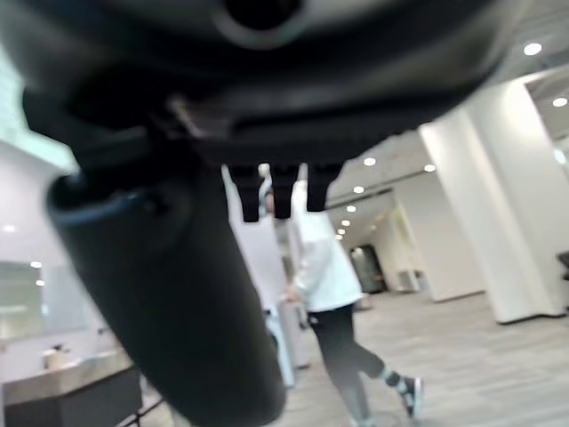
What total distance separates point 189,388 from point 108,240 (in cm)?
8.9

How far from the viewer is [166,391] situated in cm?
13.3

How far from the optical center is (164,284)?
0.11 m

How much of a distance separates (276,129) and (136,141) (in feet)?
0.11

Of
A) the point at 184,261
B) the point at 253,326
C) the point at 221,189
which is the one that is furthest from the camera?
the point at 253,326

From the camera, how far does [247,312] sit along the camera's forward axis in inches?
5.21

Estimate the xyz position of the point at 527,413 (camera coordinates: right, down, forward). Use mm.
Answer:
(1130, 883, 1216)

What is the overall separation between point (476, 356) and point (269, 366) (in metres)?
2.45

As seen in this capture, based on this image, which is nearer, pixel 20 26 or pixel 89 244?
pixel 20 26

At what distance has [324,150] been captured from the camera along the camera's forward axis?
0.234ft

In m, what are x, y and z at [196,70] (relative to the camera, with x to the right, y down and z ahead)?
(-0.019, -0.032, 0.057)

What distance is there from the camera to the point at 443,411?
1425mm

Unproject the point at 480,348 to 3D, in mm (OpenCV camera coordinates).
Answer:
(1504, 961, 2051)

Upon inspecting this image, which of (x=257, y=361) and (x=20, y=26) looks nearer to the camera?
(x=20, y=26)

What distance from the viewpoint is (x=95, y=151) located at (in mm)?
64

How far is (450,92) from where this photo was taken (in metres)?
0.06

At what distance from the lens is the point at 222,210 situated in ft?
0.32

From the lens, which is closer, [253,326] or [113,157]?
[113,157]

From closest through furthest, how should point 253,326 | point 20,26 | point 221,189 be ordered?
point 20,26, point 221,189, point 253,326

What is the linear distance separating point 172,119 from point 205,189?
2.2 centimetres

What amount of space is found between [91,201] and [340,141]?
74 mm

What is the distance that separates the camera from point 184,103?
59 mm

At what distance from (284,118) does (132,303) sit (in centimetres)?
9.6
